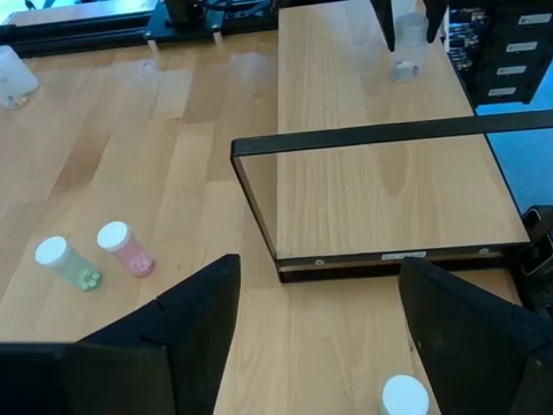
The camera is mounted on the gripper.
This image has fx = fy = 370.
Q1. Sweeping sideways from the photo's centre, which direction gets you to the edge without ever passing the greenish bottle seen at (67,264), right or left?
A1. Right.

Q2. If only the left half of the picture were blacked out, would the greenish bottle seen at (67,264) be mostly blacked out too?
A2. Yes.

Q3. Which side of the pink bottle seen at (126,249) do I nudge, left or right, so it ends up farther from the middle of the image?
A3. Right.

